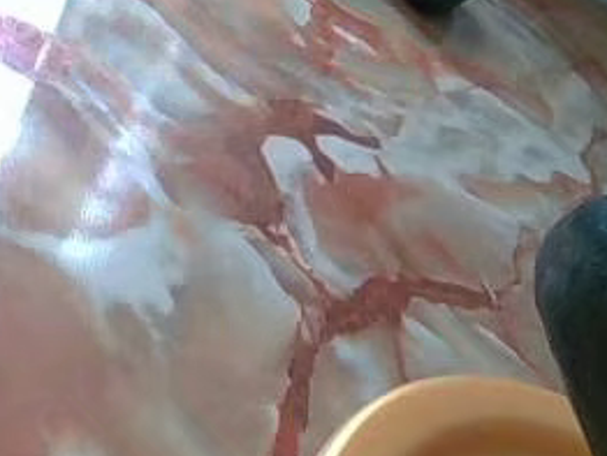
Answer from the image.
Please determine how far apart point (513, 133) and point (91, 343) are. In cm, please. 30 cm
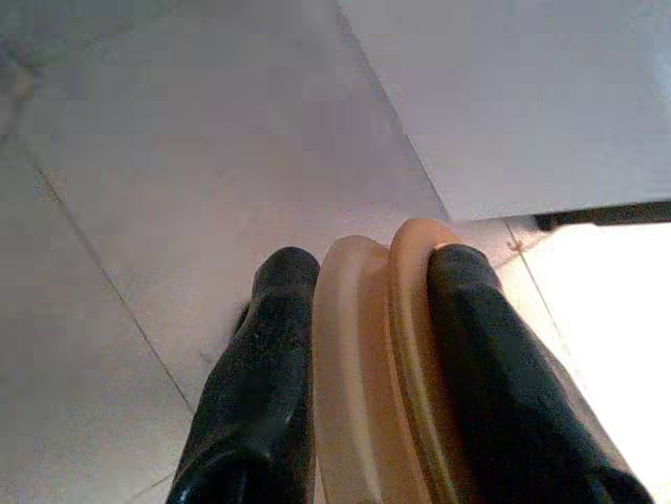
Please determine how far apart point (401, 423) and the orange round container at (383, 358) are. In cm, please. 1 cm
